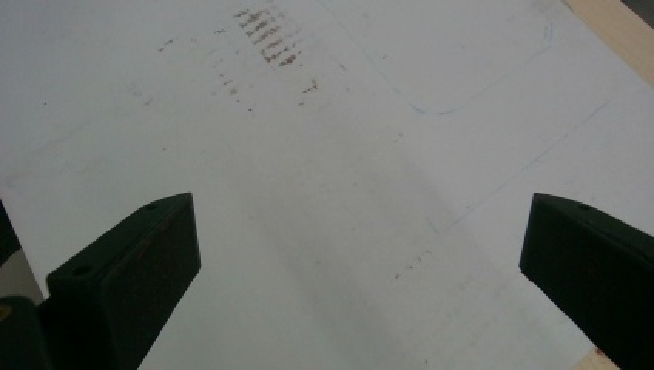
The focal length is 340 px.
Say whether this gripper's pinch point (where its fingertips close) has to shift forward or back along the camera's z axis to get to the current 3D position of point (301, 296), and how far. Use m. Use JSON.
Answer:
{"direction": "forward", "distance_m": 0.119}

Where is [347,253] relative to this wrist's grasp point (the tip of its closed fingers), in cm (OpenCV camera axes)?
(0.7, 4.3, 13.0)

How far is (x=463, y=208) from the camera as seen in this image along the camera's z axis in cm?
25.8

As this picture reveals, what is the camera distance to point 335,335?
22.5cm

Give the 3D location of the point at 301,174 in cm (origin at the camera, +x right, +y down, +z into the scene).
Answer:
(-1.9, -0.7, 25.9)

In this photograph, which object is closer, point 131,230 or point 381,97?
point 131,230

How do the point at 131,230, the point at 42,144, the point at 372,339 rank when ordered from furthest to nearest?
the point at 42,144 → the point at 372,339 → the point at 131,230

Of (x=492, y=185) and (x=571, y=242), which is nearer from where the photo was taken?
(x=571, y=242)

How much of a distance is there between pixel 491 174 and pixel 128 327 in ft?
0.879

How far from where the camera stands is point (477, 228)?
0.253m

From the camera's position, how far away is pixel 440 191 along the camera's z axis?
261mm

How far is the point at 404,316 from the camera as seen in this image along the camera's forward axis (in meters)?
0.231

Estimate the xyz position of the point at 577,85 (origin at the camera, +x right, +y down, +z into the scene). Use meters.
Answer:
(0.227, -0.090, 0.300)

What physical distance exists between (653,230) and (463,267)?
0.517 ft

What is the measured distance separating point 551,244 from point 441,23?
0.288m

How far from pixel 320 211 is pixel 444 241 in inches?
3.75

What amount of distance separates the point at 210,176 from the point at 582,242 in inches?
9.14

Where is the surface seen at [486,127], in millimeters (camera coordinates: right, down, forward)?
(135, -48, 281)

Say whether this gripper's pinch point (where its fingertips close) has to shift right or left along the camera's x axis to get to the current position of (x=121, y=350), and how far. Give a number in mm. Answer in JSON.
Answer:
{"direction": "left", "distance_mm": 46}

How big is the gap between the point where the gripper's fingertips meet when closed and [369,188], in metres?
0.148

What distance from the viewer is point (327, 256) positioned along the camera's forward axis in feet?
0.789

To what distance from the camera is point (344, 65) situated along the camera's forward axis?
29.2 centimetres

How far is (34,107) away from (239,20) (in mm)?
180

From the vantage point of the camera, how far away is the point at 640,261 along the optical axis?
0.205ft

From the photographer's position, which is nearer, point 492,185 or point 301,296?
point 301,296

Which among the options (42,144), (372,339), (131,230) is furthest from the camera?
(42,144)

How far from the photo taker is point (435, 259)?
244 mm
